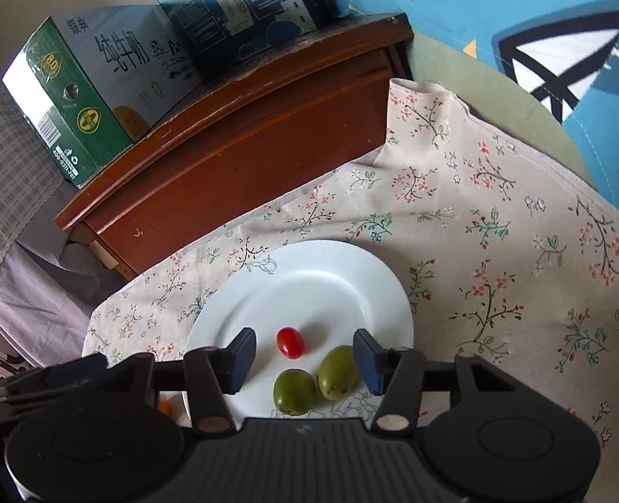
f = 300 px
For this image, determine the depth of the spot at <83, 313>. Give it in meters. 0.484 meters.
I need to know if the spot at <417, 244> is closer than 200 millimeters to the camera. No.
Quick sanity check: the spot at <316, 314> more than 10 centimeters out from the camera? Yes.
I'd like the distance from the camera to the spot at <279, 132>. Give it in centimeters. 31.2 centimeters.
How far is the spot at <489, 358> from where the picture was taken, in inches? 6.4 inches.
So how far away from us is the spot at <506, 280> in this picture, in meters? 0.195 meters.
